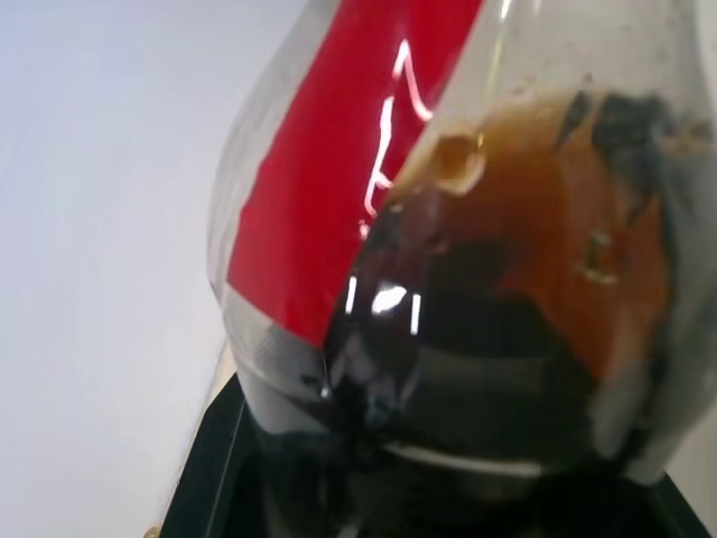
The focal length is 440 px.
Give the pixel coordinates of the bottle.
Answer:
[471,279]

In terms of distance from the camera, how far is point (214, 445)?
65 mm

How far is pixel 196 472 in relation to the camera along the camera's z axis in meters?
0.065

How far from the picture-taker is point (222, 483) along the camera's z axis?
62 mm

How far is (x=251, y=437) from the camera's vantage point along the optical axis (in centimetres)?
6.0

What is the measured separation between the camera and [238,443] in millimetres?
62
